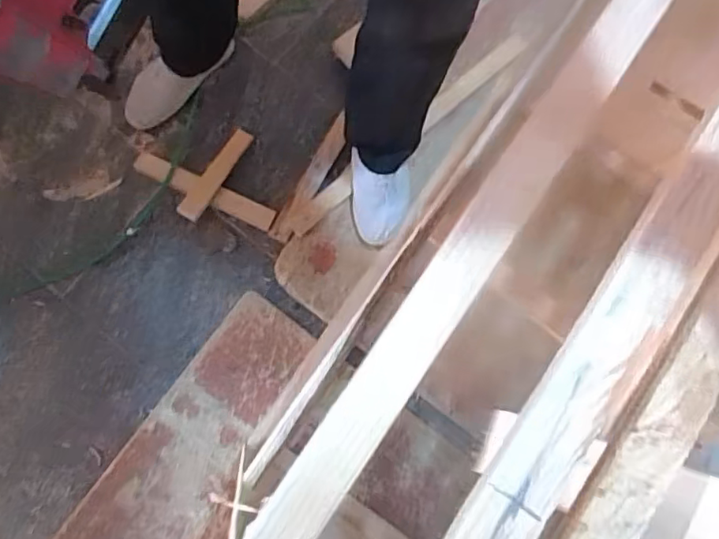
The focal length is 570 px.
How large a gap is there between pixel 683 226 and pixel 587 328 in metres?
0.104

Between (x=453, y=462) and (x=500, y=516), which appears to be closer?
(x=500, y=516)

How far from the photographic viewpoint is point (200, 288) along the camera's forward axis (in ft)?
3.163

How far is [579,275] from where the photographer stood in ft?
3.552

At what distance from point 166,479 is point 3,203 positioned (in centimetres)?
55.2

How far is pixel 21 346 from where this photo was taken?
0.890 m

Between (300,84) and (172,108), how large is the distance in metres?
0.245

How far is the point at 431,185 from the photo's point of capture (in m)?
1.052

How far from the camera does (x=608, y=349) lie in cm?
42.5

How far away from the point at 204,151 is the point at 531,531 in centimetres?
81.3

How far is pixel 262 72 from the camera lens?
1.053m

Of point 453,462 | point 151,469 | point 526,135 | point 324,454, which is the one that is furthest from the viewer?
point 453,462

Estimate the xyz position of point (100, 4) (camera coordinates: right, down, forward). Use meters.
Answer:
(-0.255, -0.262, 0.521)

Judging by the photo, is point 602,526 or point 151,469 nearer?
point 602,526

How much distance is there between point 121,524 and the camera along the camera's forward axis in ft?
2.840

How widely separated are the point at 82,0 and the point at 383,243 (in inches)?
25.06

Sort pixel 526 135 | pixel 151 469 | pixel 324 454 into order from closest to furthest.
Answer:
pixel 324 454, pixel 526 135, pixel 151 469

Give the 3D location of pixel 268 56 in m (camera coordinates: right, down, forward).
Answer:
(-0.176, -0.404, 1.060)

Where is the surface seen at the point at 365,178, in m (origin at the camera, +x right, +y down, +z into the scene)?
(0.003, -0.157, 1.000)

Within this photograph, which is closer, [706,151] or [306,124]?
[706,151]

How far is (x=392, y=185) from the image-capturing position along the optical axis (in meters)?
0.997

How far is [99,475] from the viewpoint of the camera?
877 millimetres

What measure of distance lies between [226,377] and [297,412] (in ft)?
1.176
